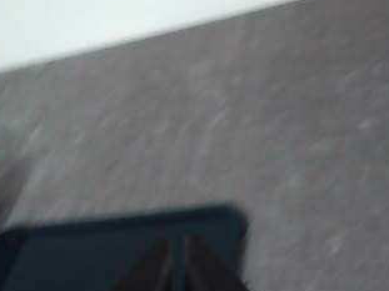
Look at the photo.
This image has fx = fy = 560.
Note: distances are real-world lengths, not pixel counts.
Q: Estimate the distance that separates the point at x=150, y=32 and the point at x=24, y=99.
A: 20.7 cm
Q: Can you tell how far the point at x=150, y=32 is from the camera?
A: 81.4 cm
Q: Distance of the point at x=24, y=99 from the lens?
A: 80.2 cm
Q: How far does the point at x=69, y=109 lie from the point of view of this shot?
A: 73.2 cm
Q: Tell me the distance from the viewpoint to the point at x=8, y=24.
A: 85.8 cm
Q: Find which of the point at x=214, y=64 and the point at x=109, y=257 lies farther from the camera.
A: the point at x=214, y=64
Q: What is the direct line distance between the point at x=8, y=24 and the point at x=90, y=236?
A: 47.1 cm
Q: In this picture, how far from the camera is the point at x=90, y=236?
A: 52.6 cm
